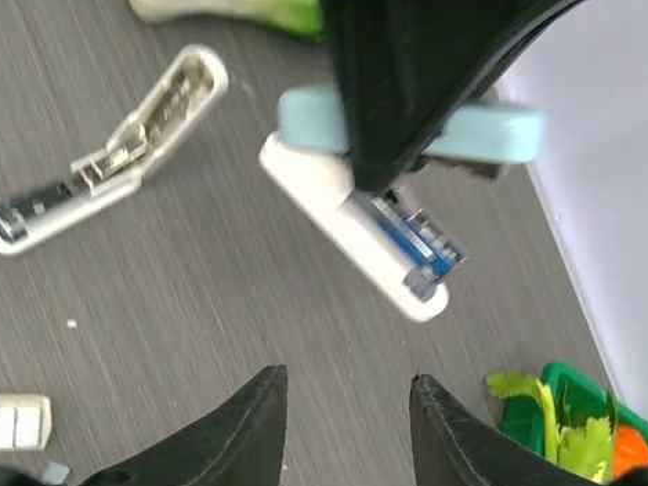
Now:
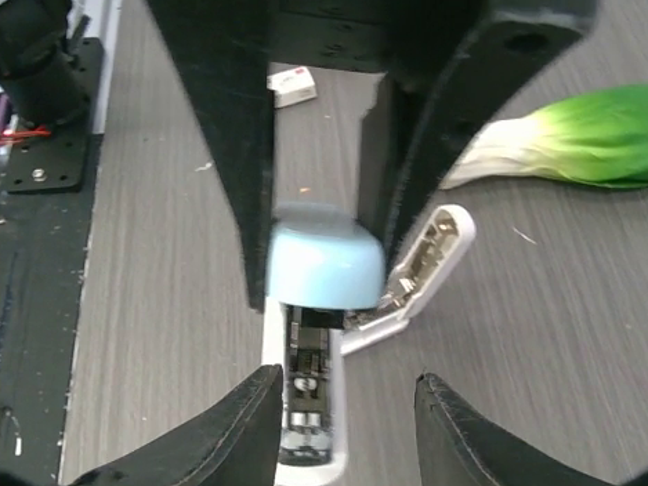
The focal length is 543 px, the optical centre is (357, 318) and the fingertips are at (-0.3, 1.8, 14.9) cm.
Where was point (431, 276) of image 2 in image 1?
[177, 131]
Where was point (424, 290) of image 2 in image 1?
[167, 147]
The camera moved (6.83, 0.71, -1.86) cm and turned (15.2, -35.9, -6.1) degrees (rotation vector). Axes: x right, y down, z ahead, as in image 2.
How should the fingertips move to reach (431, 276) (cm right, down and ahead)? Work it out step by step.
In image 1: (177, 131)
Lens distortion: small
Corrected for the turn = (177, 131) rotated by (-15.2, 35.9, 6.1) degrees = (543, 287)
Shift in x = 543 − 431 = 112 px
Pixels from centre = 543 − 357 = 186 px
Depth = (focal length × move right − pixels from centre × move ahead) ÷ shift = (543 × 6.83 − 186 × (-1.86)) ÷ 112 = (3708.69 − (-345.96)) ÷ 112 = 4054.65 ÷ 112 = 36.2 cm
Right of the camera = (x − centre x) × depth ÷ focal length = (431 − 357) × 36.2 ÷ 543 = 4.9 cm
Down from the camera = (y − centre y) × depth ÷ focal length = (276 − 318) × 36.2 ÷ 543 = -2.8 cm
From the fingertips = (right, down, depth) − fingertips = (4.9, -2.8, 36.2) − (-0.3, 1.8, 14.9) = (5.2, -4.6, 21.3) cm
If I closed now, would that point be between the fingertips? no
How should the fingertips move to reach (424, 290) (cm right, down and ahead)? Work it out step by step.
In image 1: (167, 147)
Lens distortion: small
Corrected for the turn = (167, 147) rotated by (-15.2, 35.9, 6.1) degrees = (532, 301)
Shift in x = 532 − 424 = 108 px
Pixels from centre = 532 − 357 = 175 px
Depth = (focal length × move right − pixels from centre × move ahead) ÷ shift = (543 × 6.83 − 175 × (-1.86)) ÷ 108 = (3708.69 − (-325.5)) ÷ 108 = 4034.19 ÷ 108 = 37.4 cm
Right of the camera = (x − centre x) × depth ÷ focal length = (424 − 357) × 37.4 ÷ 543 = 4.6 cm
Down from the camera = (y − centre y) × depth ÷ focal length = (290 − 318) × 37.4 ÷ 543 = -1.9 cm
From the fingertips = (right, down, depth) − fingertips = (4.6, -1.9, 37.4) − (-0.3, 1.8, 14.9) = (4.9, -3.7, 22.5) cm
If I closed now, would that point be between the fingertips? no
